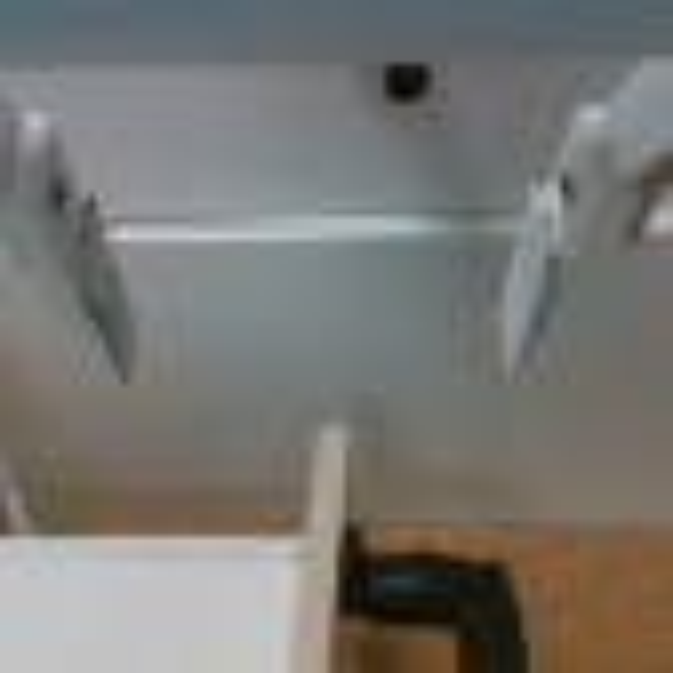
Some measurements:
<question>Find the real distance, not the image one, between the spot at pixel (588, 372) and the spot at pixel (436, 388). Round it. Reply in plain English.</question>
<answer>About 9 centimeters, straight-line.</answer>
<question>Is the spot at pixel (436, 388) or the spot at pixel (372, 108) the nearer one? Reply in plain English.</question>
<answer>That's the spot at pixel (372, 108).</answer>
<question>Tell me the distance from the viewpoint to the spot at pixel (188, 644). Round it. Reply in plain English.</question>
<answer>Roughly 41 centimeters from the viewpoint.</answer>
<question>What's the depth to the spot at pixel (644, 508)? Round it. Reply in plain English.</question>
<answer>About 55 centimeters.</answer>
<question>What distance is the spot at pixel (588, 372) from the camera at? Round it. Reply in plain English.</question>
<answer>It's about 49 centimeters away.</answer>
